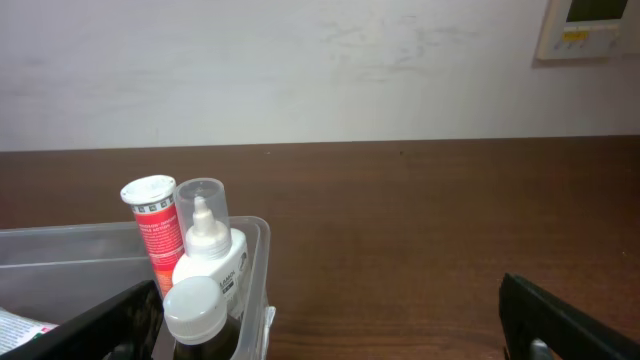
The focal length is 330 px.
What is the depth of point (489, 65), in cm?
54.4
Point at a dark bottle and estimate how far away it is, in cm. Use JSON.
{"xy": [203, 328], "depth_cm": 16.0}
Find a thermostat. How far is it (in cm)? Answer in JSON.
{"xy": [581, 35], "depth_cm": 50.4}
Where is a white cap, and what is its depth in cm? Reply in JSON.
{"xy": [194, 303], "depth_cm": 16.3}
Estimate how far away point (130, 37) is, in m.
0.549
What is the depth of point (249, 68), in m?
0.568
